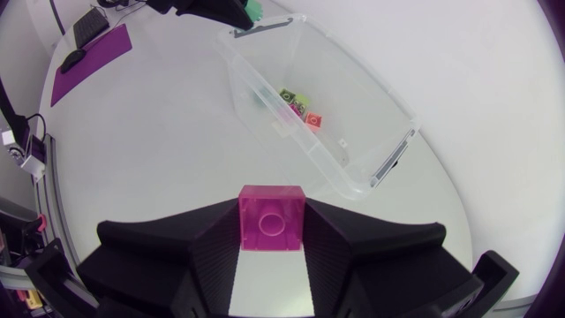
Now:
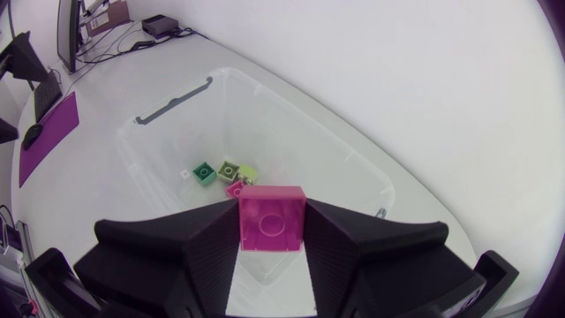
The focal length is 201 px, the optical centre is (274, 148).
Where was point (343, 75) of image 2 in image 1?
[384, 48]
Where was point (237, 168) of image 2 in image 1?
[293, 95]
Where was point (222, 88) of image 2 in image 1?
[298, 30]
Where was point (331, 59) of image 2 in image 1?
[376, 33]
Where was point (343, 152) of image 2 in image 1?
[386, 88]
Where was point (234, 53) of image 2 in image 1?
[288, 12]
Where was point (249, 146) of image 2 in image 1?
[308, 78]
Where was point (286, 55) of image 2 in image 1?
[337, 22]
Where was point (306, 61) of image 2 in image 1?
[354, 30]
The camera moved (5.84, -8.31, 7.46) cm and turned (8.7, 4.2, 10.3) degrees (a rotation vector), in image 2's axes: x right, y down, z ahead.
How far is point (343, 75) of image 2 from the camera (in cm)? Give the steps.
In image 1: (384, 48)
Lens distortion: too large to triangulate
Depth by eye ≈ 44.4 cm
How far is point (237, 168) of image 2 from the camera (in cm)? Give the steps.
In image 1: (293, 95)
Lens distortion: small
Without the rotation = (293, 95) rotated by (-8.7, -4.2, -10.3) degrees = (271, 125)
Parallax in y = 125 - 168 = -43 px
Pixels from centre = 125 - 148 = -23 px
Depth = (focal length * move down - pixels from centre * move ahead) / parallax = (201 * (-8.31) - (-23) * 7.46) / (-43) = (-1670.31 - (-171.58)) / (-43) = -1498.73 / (-43) = 34.9 cm
